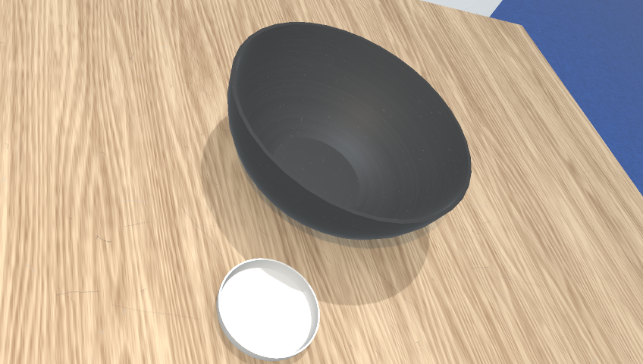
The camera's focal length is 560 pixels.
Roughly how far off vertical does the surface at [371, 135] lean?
Roughly 43°
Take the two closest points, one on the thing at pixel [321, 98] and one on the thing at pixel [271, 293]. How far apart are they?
Roughly 3.0 centimeters
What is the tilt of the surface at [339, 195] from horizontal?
Roughly 0°
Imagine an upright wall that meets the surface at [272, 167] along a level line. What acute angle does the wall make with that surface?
Roughly 8°
